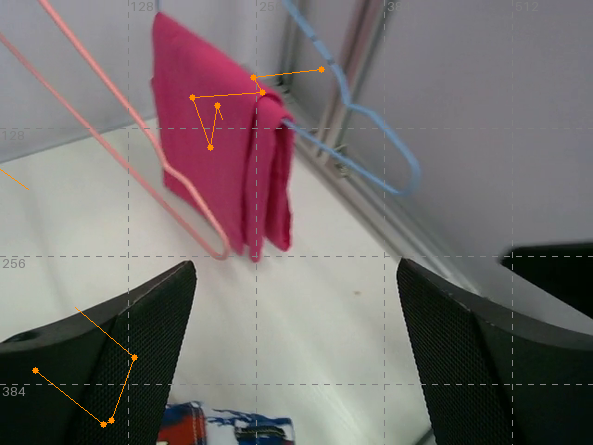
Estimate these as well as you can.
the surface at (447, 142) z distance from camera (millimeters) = 584
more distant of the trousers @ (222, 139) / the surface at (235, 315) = surface at (235, 315)
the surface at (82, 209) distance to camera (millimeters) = 579
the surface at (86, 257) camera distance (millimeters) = 537
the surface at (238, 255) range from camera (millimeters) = 581
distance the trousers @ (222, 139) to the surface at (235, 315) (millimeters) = 260
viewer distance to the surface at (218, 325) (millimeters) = 516
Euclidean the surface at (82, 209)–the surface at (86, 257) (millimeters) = 90
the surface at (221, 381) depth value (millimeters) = 478
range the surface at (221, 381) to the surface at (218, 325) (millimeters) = 75
